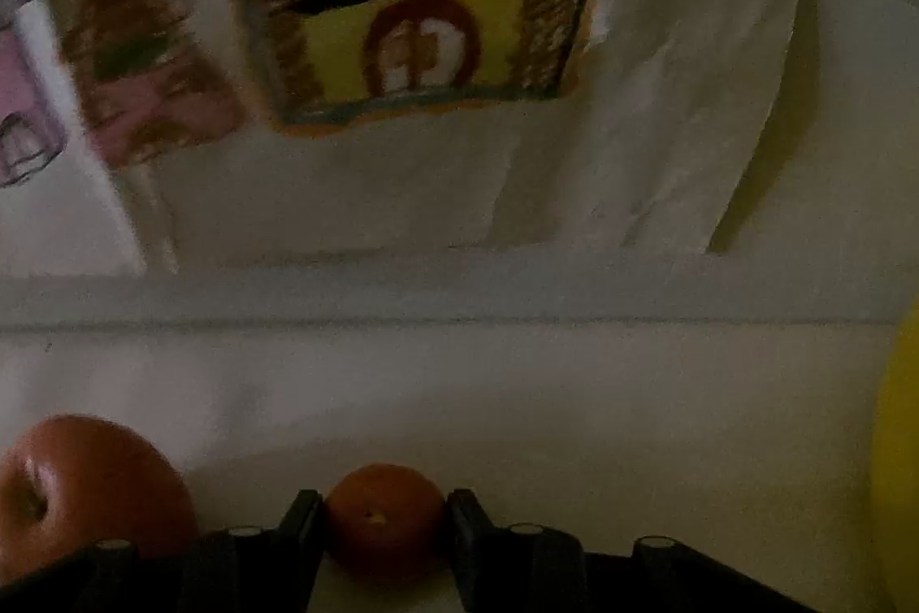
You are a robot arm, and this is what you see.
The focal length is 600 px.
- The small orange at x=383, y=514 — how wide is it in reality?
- 27 millimeters
